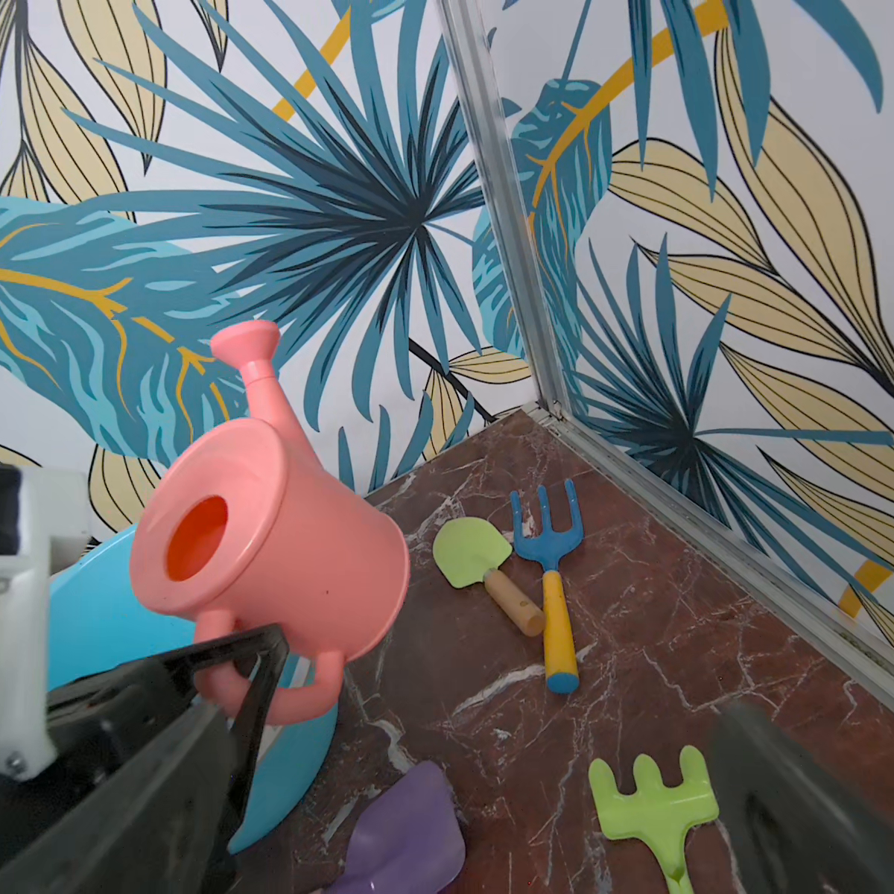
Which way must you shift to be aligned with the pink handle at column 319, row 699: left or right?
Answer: In this image, the pink handle at column 319, row 699 sits on the gripper's left.
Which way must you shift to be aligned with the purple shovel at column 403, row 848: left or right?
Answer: In this image, the purple shovel at column 403, row 848 sits on the gripper's left.
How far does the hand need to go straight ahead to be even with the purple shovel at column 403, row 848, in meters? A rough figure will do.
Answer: The remaining forward travel before the fingers are even with the purple shovel at column 403, row 848 is 0.13 meters.
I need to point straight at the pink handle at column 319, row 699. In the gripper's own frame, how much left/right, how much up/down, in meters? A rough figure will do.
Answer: In the end effector's frame, pointing the fingers straight at the pink handle at column 319, row 699 calls for a shift of 0.08 meters to the left and 0.15 meters down.
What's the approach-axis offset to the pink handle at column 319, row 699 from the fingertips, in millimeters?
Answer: To be level with the pink handle at column 319, row 699, the gripper must still advance 122 millimeters.
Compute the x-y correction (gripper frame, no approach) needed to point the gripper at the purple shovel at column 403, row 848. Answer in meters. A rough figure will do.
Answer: Aligning the claw with the purple shovel at column 403, row 848 in gripper coordinates takes 0.05 meters to the left and 0.30 meters down.
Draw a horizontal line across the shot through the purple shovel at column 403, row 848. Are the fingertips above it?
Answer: Yes.
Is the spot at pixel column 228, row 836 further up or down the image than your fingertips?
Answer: In the image, the spot at pixel column 228, row 836 appears further down.
